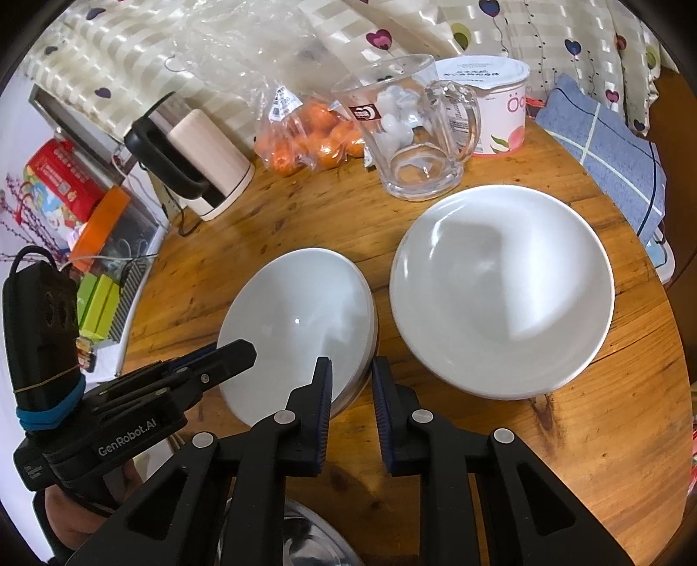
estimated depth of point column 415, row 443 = 0.069 meters.
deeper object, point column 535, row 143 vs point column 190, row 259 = Point column 190, row 259.
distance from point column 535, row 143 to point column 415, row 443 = 0.298 meters.
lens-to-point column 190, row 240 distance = 0.445 meters.
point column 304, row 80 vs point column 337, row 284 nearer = Point column 337, row 284.
